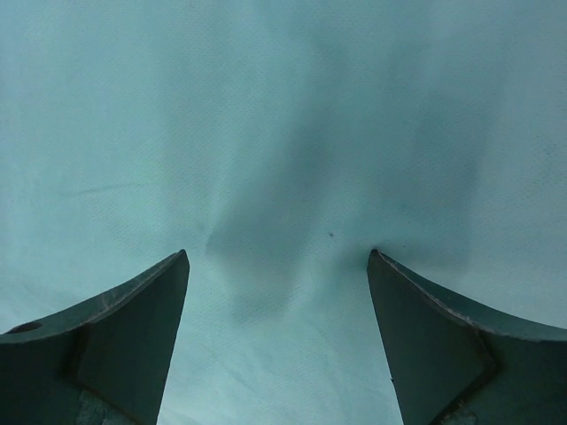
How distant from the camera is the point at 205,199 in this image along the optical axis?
16.7cm

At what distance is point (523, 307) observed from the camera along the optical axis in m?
0.142

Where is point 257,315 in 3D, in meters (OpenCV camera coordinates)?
(-0.012, 0.051, 0.174)

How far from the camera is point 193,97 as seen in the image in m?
0.157

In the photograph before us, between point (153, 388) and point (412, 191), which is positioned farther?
point (412, 191)

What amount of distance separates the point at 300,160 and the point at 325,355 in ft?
0.313

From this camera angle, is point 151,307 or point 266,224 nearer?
point 151,307

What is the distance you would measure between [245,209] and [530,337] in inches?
4.80

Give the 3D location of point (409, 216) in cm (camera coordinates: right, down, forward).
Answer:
(5.4, 0.1, 14.6)

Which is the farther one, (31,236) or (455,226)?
(31,236)

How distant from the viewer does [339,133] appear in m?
0.145

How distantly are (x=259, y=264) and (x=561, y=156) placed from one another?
0.130 m

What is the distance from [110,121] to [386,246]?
0.145m

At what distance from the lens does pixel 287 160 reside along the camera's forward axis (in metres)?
0.153

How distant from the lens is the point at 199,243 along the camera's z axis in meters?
0.173

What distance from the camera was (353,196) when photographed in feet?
0.491

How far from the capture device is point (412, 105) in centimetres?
13.6

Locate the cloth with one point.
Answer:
(283, 115)
